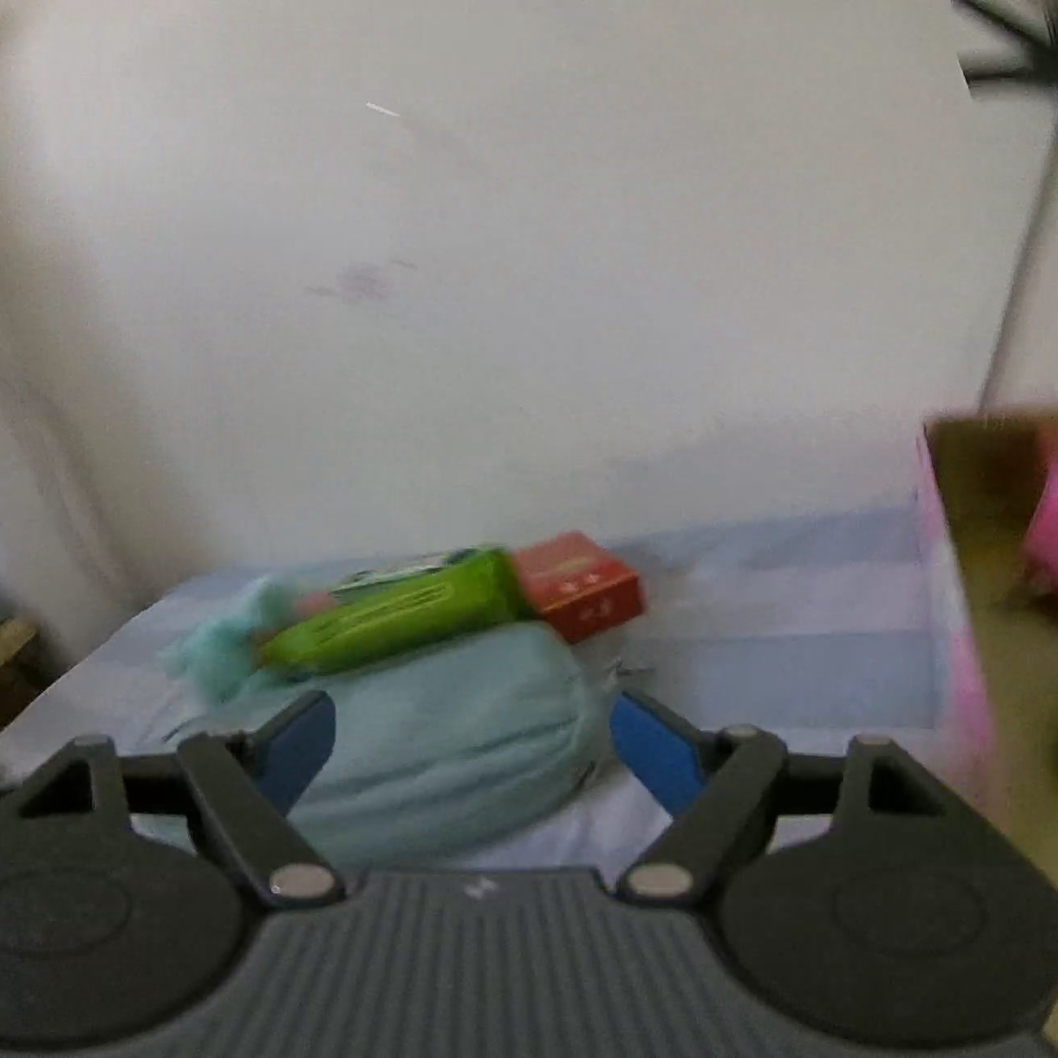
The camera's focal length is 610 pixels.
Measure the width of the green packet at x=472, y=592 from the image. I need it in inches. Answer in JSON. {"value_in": 1.1}
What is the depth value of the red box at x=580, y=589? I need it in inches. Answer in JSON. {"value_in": 11.5}
